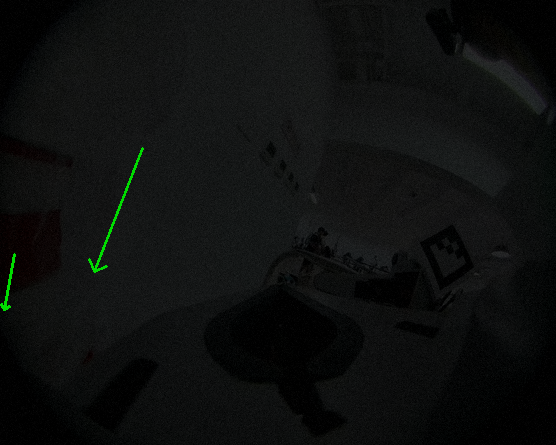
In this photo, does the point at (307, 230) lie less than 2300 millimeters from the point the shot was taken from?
No.
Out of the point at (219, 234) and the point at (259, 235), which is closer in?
point at (219, 234)
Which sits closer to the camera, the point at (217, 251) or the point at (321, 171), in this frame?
point at (217, 251)
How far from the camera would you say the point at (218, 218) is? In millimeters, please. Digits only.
407
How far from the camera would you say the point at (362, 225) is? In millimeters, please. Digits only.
4094
